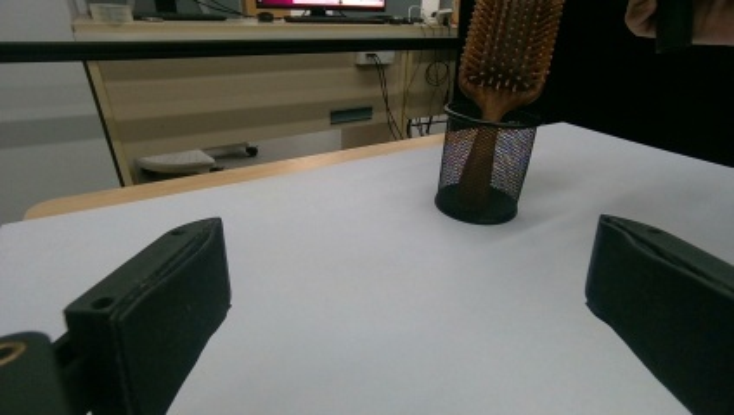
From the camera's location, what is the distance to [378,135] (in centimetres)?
185.7

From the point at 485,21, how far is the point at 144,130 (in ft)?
4.162

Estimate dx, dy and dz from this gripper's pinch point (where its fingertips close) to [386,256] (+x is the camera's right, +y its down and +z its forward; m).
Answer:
(0.006, 0.032, 0.190)

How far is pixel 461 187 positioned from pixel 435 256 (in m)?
0.081

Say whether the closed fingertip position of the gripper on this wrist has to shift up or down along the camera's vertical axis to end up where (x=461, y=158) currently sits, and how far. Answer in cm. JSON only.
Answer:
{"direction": "up", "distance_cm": 5.2}

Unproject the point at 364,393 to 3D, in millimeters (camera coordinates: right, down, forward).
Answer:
(-2, 96, 194)

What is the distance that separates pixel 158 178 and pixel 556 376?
2.028 metres

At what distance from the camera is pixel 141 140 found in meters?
1.280

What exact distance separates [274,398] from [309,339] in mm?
41

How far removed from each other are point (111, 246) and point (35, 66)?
3.586ft

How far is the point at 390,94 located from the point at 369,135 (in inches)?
10.88

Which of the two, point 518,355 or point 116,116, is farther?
point 116,116

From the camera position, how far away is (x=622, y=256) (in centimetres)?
7.7

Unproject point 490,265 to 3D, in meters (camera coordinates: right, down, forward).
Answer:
(0.098, 0.046, 0.298)

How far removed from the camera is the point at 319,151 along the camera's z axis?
7.396 ft

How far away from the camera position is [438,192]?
38.2 centimetres

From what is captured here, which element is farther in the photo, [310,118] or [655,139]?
[310,118]

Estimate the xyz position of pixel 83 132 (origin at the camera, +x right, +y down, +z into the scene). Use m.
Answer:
(-0.877, -0.234, 1.151)

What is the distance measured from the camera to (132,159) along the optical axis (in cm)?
130.4

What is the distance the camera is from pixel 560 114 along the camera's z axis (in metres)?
1.210

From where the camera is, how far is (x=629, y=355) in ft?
0.722

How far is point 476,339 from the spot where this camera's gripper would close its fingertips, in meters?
0.148

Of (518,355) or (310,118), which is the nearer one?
(518,355)

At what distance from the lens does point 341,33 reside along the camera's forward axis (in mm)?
1416

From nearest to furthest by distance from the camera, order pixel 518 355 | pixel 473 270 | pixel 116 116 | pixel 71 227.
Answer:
pixel 518 355, pixel 473 270, pixel 71 227, pixel 116 116

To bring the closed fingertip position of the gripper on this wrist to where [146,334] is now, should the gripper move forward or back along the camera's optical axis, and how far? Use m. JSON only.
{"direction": "back", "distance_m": 0.055}

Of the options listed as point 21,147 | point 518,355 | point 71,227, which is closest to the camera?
point 518,355
